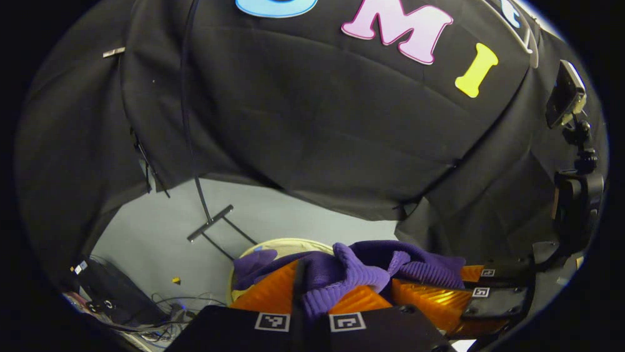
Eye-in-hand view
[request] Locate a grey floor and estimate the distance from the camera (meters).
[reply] (173, 234), 0.710m
